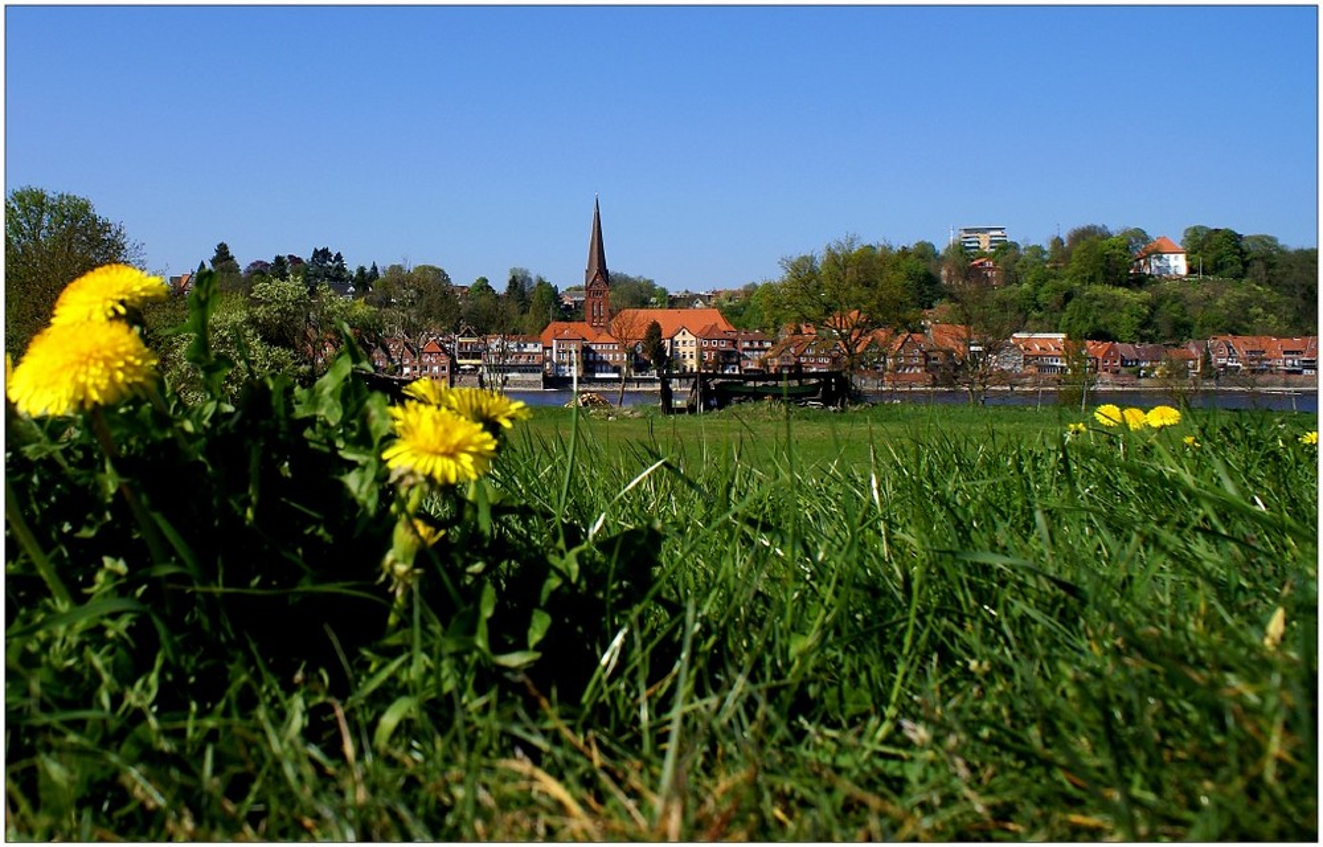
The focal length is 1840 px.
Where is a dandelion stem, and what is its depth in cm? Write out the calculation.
Location: (128, 492)
Opposite edges: (91, 409), (195, 575)
Span in the image = sqrt((195 - 91)^2 + (575 - 409)^2) = 196 px
True span ≈ 6.3 cm
Depth = focal length * true span / span in the image = 1840 * 6.3 / 196 = 59.1 cm
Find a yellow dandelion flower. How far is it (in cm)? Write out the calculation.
Location: (106, 294)
Opposite edges: (52, 314), (163, 279)
Span in the image = sqrt((163 - 52)^2 + (314 - 279)^2) = 116 px
True span ≈ 3.7 cm
Depth = focal length * true span / span in the image = 1840 * 3.7 / 116 = 58.7 cm
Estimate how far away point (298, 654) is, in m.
0.597
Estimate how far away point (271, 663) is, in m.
0.597
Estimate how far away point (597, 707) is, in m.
0.599
